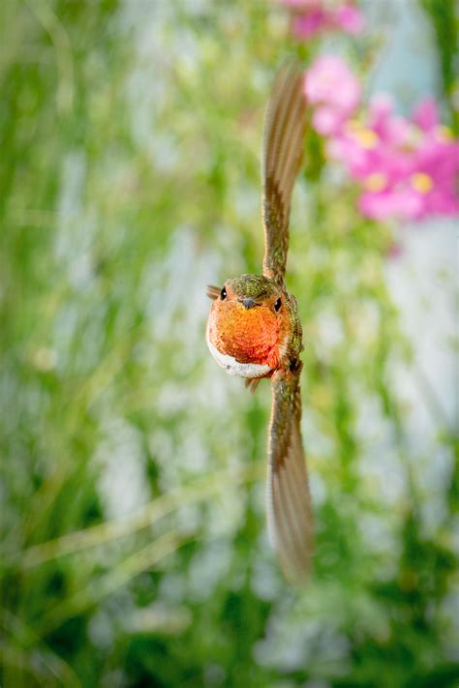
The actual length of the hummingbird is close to eleven centimetres.
